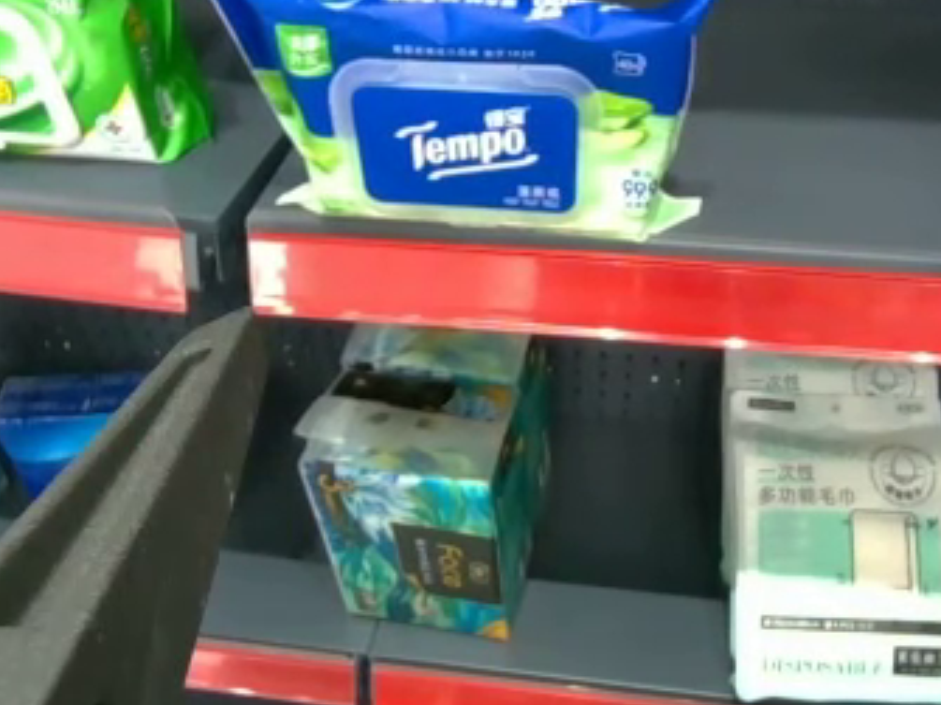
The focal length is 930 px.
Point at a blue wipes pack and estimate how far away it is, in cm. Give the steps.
Pixel: (478, 105)
Edges: (267, 99), (683, 111)
Span in the image = √((683 - 267)² + (111 - 99)²) = 416 px
Physical span ≈ 18.0 cm
Depth = focal length · physical span / span in the image = 930 · 18.0 / 416 = 40.2 cm
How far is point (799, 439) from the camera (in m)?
0.717
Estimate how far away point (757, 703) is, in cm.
66.8
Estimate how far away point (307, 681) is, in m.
0.691
